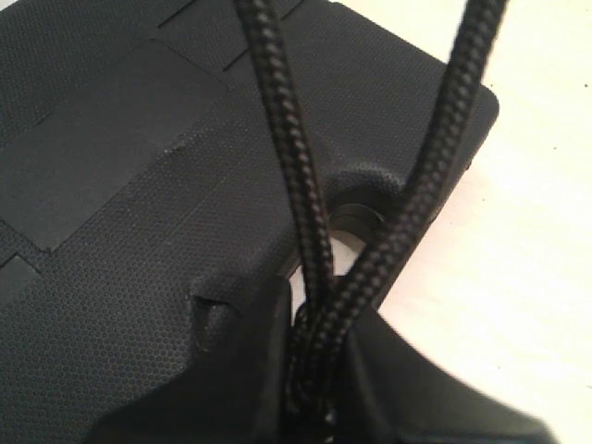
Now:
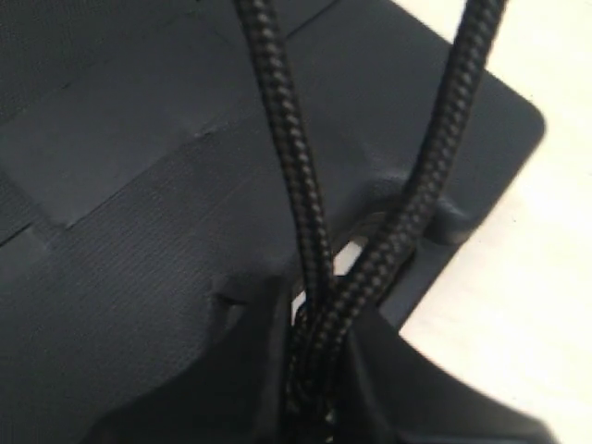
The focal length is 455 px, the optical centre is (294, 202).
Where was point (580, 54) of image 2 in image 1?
[528, 32]
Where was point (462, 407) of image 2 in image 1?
on the gripper
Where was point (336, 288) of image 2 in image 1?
on the gripper
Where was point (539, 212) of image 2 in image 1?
[503, 187]
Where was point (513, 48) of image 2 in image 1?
hidden
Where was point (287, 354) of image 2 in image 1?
on the gripper
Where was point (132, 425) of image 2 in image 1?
on the gripper
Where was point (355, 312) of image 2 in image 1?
on the gripper
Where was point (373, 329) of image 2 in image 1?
on the gripper
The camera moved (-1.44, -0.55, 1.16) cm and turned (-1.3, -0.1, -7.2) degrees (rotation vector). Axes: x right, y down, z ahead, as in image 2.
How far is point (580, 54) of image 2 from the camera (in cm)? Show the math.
Same point in image 1: (528, 32)
Lens distortion: small
Corrected for the turn = (528, 32) rotated by (1.3, 0.1, 7.2) degrees = (551, 51)
Disparity in x = 551 - 580 = -29 px
Pixels from centre = 551 - 294 = 257 px
Depth = (focal length * move right - pixels from centre * move ahead) / disparity = (455 * (-1.44) - 257 * 1.16) / (-29) = (-655.2 - 298.12) / (-29) = -953.32 / (-29) = 32.9 cm
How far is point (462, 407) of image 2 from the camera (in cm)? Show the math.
Same point in image 1: it moves with the camera, so can't triangulate
Depth: about 6.0 cm
